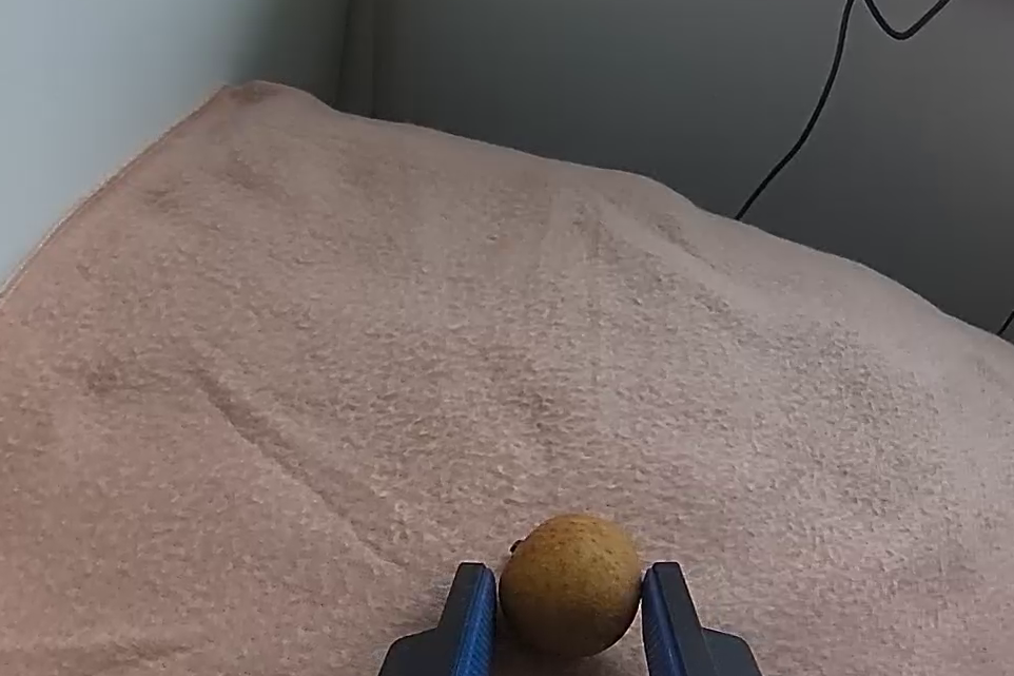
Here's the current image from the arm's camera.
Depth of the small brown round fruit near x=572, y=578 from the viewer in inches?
4 inches
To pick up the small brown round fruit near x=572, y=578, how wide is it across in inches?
1 inch
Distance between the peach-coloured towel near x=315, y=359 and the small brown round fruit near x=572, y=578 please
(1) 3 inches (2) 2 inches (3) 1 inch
1
